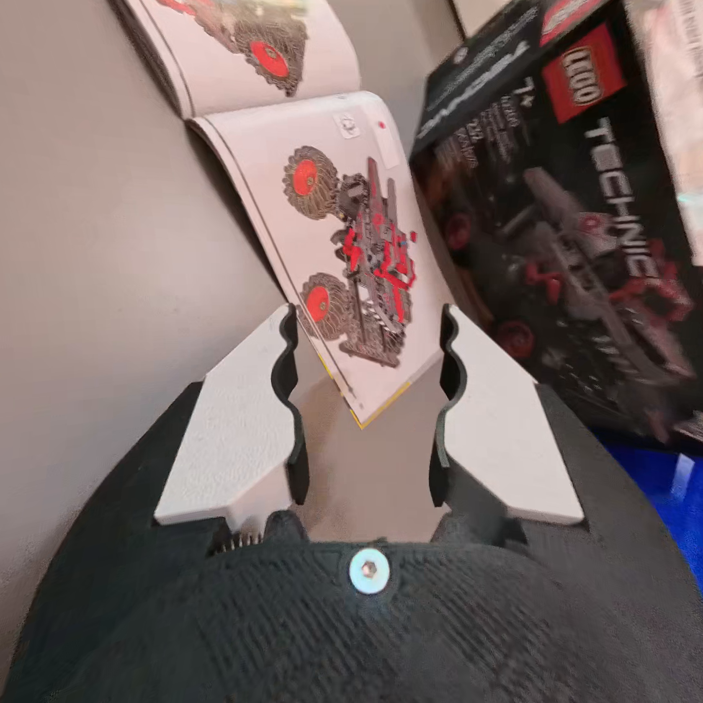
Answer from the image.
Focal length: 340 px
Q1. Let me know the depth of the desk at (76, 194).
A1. Depth: 5.7 inches.

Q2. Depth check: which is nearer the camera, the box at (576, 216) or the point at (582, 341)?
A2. That would be the box at (576, 216).

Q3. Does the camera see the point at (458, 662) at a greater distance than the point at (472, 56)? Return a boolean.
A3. False

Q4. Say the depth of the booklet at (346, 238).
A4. It's about 8.3 inches away.

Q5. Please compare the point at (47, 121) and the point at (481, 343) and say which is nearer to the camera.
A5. the point at (481, 343)

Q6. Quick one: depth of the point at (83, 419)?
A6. About 5.7 inches from the camera.

